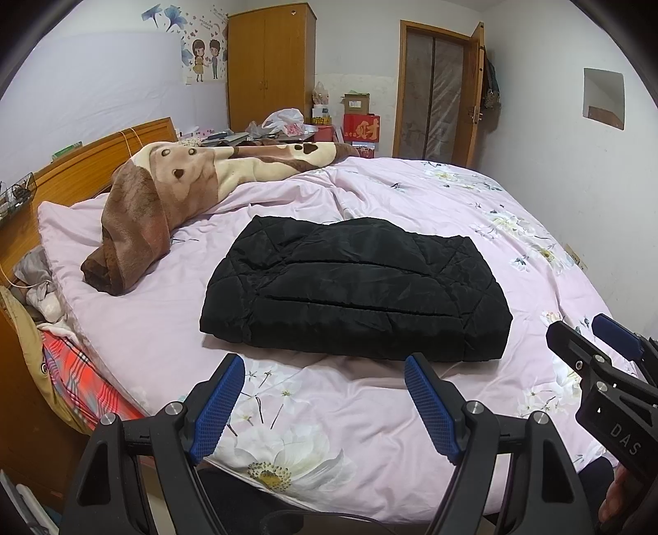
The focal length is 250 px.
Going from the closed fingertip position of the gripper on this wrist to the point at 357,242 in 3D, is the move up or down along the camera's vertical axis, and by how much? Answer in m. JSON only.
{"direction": "up", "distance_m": 0.109}

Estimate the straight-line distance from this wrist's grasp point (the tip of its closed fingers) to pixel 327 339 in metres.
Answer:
0.226

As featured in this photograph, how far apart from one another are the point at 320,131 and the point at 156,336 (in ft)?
8.327

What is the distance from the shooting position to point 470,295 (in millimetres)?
360

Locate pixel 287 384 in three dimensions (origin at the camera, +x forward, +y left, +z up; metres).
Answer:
(0.335, 0.052, -0.139)

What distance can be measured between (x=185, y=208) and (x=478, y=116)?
2366 millimetres

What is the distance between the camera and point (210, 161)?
0.748m

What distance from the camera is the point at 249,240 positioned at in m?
0.469

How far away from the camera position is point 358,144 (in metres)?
2.480

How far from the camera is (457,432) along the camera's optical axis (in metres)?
0.065

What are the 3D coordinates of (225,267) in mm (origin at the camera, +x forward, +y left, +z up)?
(439, 180, 33)

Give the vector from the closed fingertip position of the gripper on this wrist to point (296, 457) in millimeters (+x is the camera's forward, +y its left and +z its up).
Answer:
(127, 33, -175)

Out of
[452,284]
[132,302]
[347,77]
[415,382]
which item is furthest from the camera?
[347,77]

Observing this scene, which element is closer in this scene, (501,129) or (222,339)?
(222,339)

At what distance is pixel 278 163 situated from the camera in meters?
0.970

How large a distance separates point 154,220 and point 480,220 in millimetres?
1012

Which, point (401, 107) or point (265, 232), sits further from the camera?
point (401, 107)

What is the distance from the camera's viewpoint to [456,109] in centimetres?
226.2

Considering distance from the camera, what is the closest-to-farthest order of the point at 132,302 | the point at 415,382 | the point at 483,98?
1. the point at 415,382
2. the point at 132,302
3. the point at 483,98

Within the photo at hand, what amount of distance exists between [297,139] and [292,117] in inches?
8.27

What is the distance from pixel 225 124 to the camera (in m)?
2.064

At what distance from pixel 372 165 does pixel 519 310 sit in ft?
3.228

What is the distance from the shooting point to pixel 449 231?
2.234ft

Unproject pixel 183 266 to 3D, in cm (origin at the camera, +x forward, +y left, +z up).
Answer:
(57.7, 36.0, 4.8)

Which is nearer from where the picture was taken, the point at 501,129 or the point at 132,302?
the point at 132,302

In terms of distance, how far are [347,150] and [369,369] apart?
3.915 ft

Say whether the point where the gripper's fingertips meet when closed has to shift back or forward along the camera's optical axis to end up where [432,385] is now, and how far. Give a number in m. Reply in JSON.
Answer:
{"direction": "back", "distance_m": 0.041}
